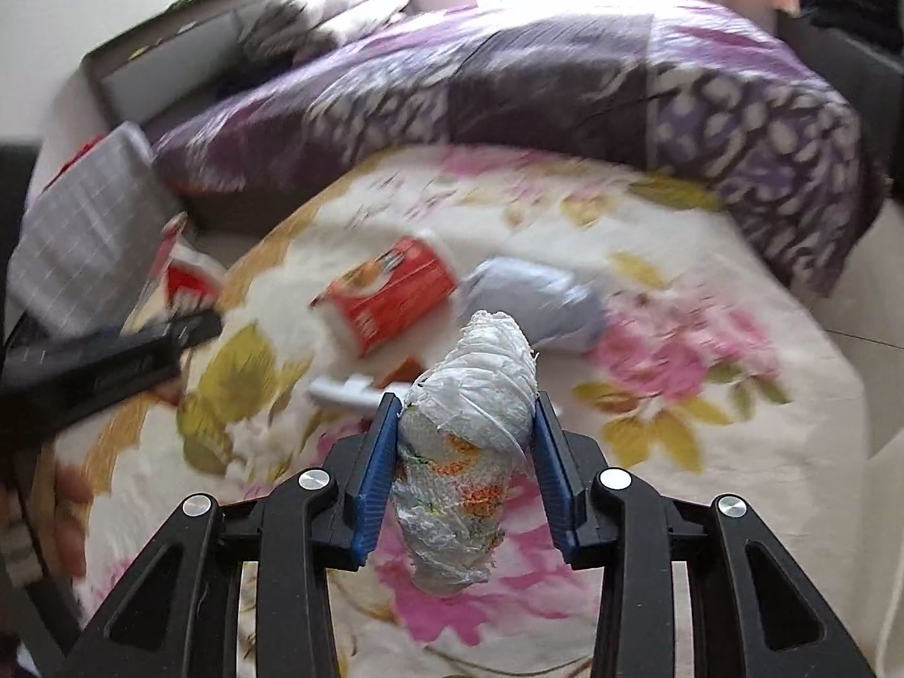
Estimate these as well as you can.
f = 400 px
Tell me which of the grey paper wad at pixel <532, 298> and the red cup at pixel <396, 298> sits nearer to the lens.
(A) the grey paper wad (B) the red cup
A
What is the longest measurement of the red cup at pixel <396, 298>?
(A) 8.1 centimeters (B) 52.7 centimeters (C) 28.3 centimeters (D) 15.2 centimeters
A
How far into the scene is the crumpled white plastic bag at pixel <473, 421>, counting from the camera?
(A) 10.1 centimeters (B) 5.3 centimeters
A
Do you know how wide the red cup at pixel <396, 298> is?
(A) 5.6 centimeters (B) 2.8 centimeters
A
